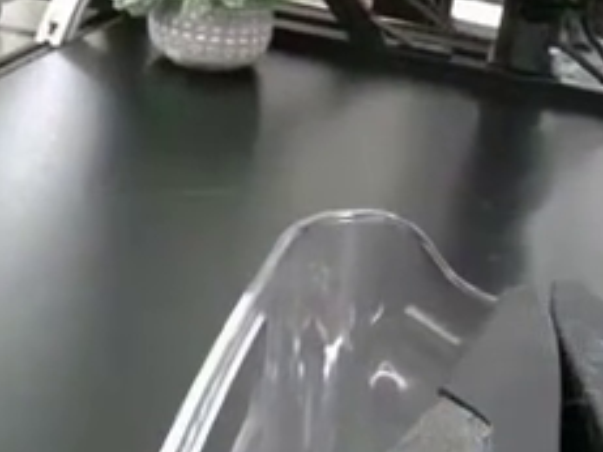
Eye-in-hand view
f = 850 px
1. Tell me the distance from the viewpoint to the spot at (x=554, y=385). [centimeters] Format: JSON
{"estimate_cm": 7.8}
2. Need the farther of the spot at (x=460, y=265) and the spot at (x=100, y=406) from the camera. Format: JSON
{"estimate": "spot at (x=460, y=265)"}
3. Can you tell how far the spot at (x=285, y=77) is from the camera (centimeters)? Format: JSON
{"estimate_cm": 68.2}
